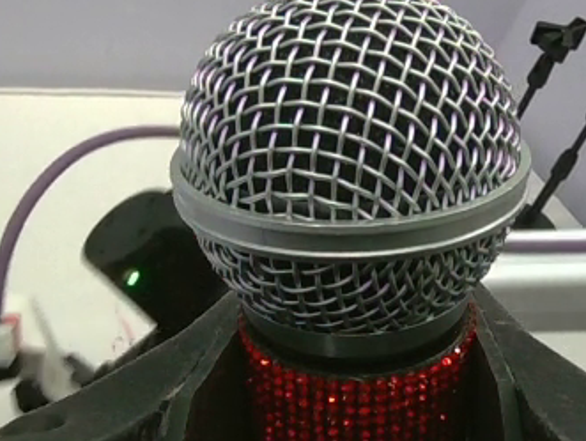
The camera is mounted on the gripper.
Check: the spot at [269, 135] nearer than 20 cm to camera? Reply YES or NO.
YES
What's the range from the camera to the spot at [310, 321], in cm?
9.7 cm
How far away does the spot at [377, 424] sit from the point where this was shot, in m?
0.103 m
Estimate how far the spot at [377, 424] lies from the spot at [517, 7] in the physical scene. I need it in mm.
1190 mm
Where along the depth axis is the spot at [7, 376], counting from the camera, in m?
0.377 m
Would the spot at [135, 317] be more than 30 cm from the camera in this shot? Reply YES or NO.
YES
